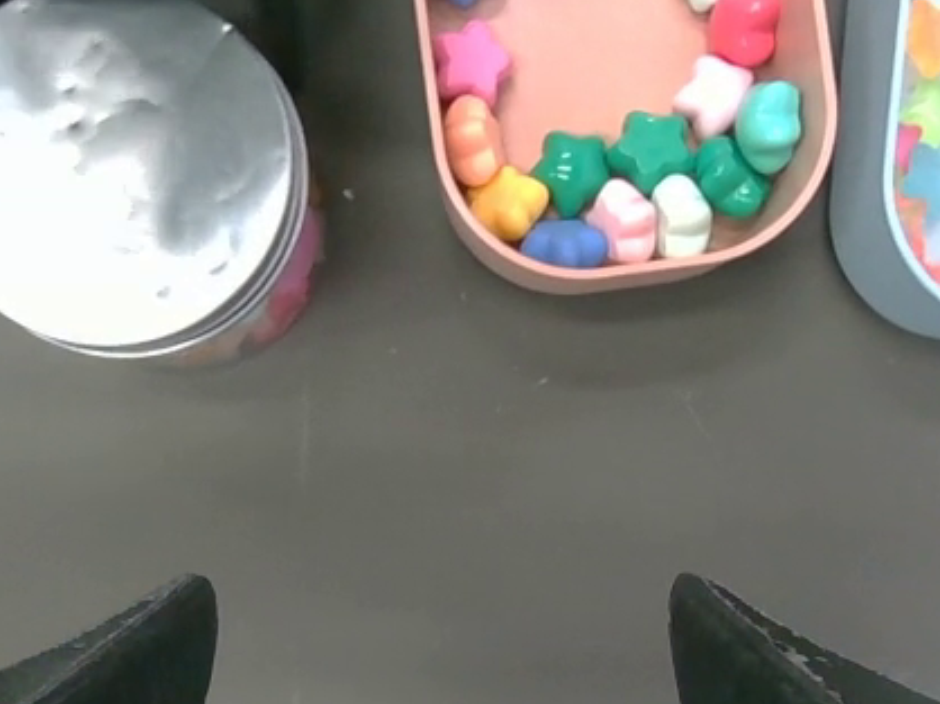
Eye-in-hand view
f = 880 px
The round silver lid lies roughly 12.4 centimetres from the fingertips.
The sideways correction needed to align the end effector with the oval pink tray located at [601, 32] is 4.4 centimetres right.
The approach-axis offset between the TCP and the oval pink tray is 18.1 centimetres.
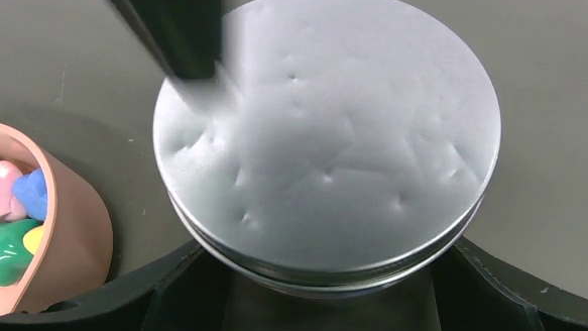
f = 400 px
The round silver lid lies roughly 6.9 centimetres from the fingertips.
